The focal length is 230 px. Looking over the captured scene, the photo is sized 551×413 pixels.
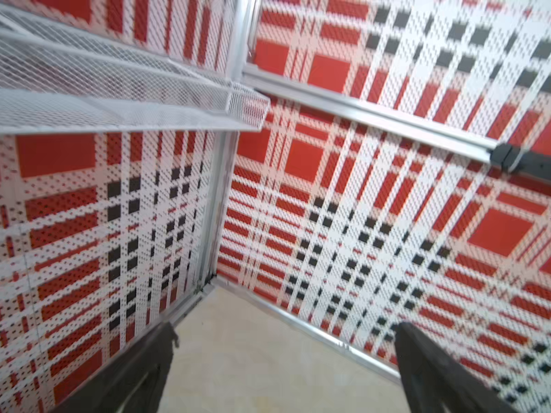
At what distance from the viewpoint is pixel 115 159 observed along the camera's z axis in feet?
1.007

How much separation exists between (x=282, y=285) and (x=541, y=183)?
1.689ft

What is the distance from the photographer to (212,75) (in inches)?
16.12

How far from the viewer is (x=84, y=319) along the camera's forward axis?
0.352 metres

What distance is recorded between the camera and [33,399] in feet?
1.059

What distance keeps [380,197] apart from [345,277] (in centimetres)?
19.2

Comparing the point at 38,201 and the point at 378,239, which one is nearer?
the point at 38,201

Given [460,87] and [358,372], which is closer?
[460,87]

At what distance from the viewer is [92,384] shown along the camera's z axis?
64mm

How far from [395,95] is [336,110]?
0.099m

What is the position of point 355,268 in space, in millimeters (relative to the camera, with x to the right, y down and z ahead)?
(179, 129, 509)

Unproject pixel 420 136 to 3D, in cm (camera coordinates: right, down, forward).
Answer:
(23.1, -10.4, 35.9)

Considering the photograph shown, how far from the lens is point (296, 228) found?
1.733ft

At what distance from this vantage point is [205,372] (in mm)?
406

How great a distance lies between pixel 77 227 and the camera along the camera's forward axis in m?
0.294

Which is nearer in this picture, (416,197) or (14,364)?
(14,364)

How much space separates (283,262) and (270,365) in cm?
20.0
